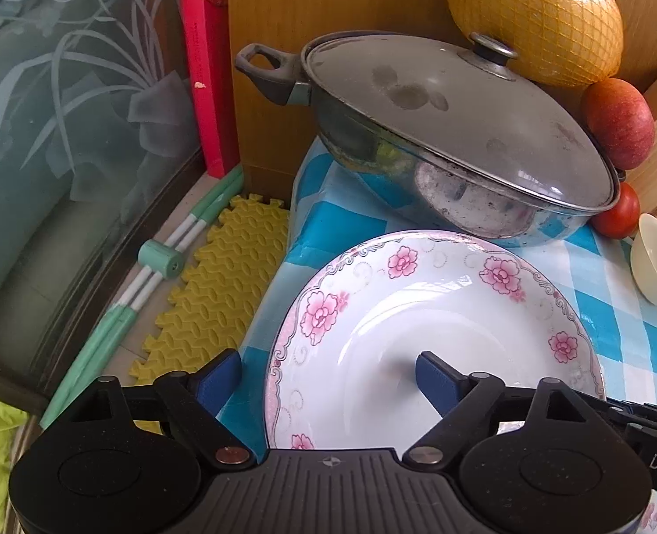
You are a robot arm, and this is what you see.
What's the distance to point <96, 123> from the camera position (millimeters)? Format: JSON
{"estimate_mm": 368}
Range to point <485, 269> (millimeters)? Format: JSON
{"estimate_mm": 176}
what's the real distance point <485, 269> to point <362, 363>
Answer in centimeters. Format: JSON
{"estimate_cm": 9.2}
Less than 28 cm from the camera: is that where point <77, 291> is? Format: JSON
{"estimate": false}
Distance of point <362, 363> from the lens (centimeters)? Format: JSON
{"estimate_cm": 15.1}
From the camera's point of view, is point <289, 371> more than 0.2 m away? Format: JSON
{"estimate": false}
